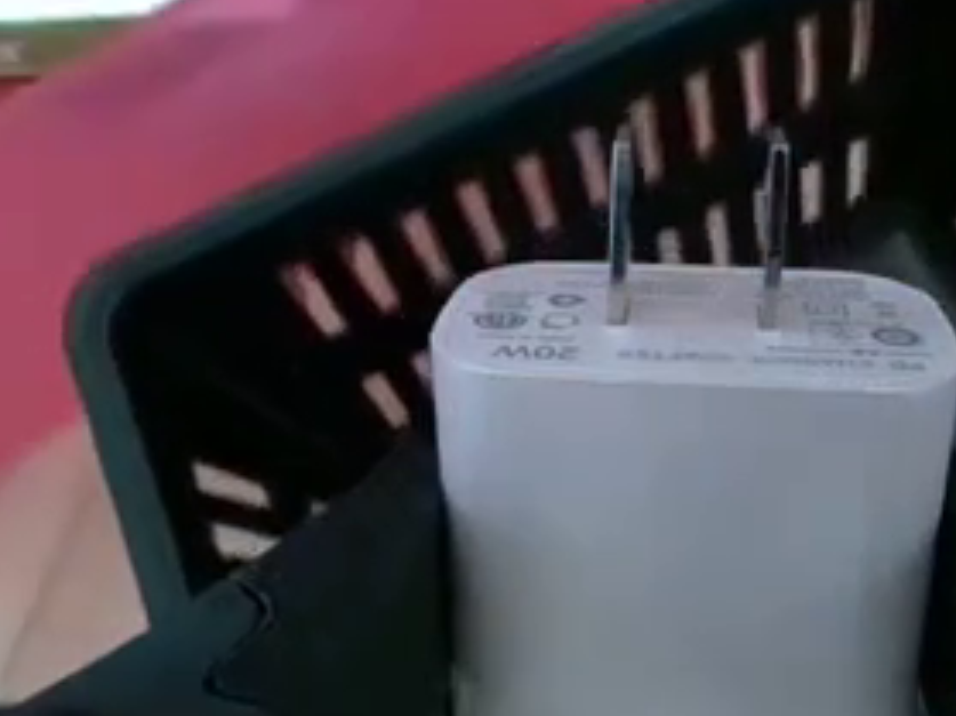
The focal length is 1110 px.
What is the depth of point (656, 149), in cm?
13.0
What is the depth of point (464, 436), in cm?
9.0
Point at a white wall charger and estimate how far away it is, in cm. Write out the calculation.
Location: (690, 515)
Endpoints: (441, 448), (941, 504)
Apparent size = √((941 − 441)² + (504 − 448)²) = 503 px
Physical size ≈ 4.0 cm
Distance = focal length × physical size ÷ apparent size = 1110 × 4.0 ÷ 503 = 8.8 cm
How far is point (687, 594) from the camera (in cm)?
9.0
